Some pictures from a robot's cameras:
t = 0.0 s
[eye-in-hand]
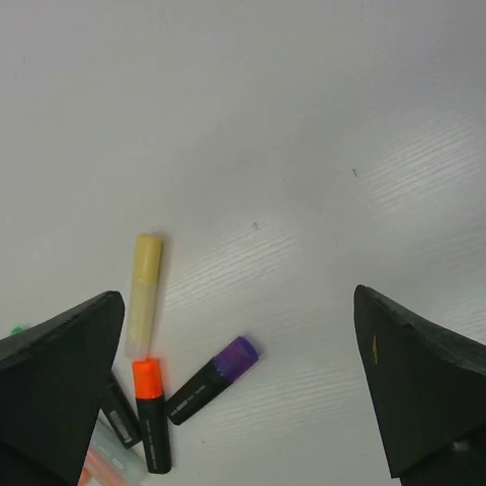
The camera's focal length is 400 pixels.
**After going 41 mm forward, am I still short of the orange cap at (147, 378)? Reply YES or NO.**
YES.

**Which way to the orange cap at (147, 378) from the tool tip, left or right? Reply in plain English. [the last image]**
From what I can see, left.

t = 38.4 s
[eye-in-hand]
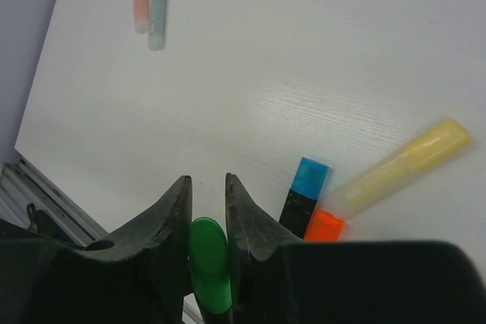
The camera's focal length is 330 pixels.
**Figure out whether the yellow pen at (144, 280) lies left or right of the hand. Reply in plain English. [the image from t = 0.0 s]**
The answer is left.

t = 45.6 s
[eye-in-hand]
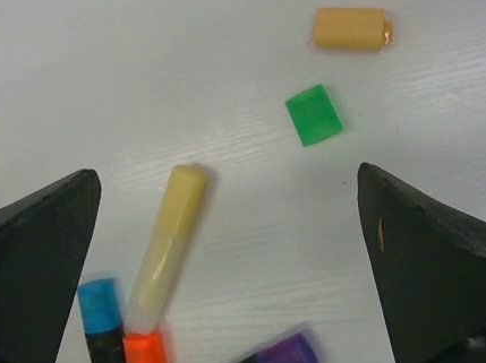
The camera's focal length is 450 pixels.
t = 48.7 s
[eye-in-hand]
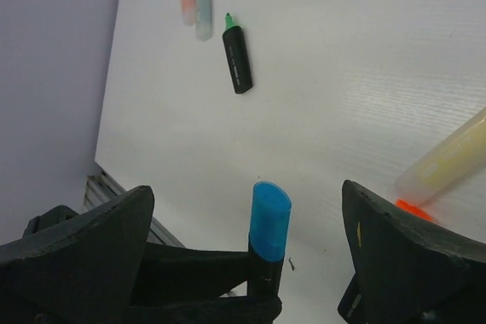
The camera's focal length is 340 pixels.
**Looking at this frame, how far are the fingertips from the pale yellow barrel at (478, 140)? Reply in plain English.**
That's about 141 mm.

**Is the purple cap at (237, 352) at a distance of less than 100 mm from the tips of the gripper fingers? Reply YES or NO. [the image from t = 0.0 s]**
NO.

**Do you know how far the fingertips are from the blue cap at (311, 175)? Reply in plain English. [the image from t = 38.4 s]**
My estimate: 169 mm.

